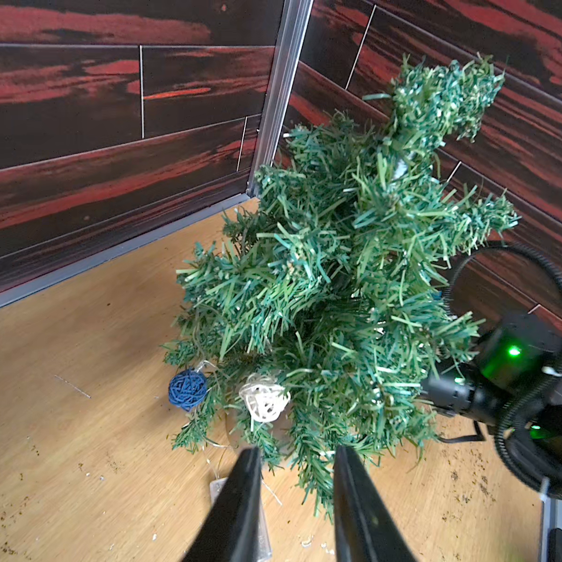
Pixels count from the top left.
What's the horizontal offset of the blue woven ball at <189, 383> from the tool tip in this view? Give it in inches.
It comes to 3.3 in to the left.
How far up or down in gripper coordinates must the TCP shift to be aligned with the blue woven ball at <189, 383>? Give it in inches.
It's 3.7 in down in the gripper's frame.
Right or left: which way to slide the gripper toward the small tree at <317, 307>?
Going by the photo, right.
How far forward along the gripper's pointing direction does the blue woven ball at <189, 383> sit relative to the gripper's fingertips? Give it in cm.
13.1 cm ahead.
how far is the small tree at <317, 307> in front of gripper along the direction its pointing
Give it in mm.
That'd be 106 mm.
